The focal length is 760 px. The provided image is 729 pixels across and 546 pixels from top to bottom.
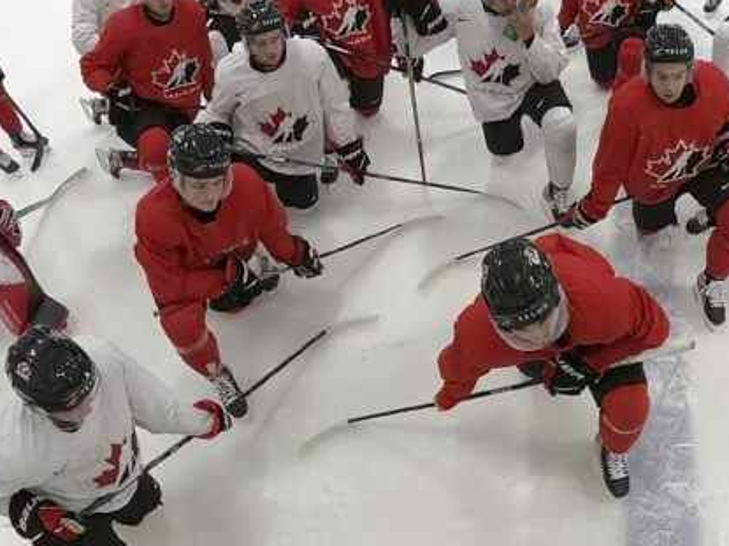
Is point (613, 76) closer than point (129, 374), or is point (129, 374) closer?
point (129, 374)

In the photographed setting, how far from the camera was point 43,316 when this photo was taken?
2.97 metres

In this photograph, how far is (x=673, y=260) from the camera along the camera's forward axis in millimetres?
3032

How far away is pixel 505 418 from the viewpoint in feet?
8.59

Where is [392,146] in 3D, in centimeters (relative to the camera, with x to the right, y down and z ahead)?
(15, -62, 384)

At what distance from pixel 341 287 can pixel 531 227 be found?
33.9 inches

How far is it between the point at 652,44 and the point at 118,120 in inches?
90.6

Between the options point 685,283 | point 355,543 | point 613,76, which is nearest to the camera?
point 355,543

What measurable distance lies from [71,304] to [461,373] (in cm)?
188

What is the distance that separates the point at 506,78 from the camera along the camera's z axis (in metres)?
3.29

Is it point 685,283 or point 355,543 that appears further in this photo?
point 685,283

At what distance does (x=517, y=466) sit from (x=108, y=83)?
7.54ft

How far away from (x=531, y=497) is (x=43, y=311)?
6.21 feet

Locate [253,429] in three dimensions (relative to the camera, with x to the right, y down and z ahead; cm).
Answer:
(-39, 56, 277)

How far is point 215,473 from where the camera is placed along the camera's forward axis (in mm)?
2656

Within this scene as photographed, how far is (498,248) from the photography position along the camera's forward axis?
183 centimetres

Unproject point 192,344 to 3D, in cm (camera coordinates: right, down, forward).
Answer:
(-57, 25, 267)

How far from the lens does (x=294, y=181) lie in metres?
3.44

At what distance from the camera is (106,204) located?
3.78m

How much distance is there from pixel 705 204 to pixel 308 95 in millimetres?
1635

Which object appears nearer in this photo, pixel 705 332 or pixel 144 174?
pixel 705 332

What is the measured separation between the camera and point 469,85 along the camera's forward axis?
11.0 ft

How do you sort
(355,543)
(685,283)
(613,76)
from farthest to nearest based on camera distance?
(613,76) > (685,283) > (355,543)
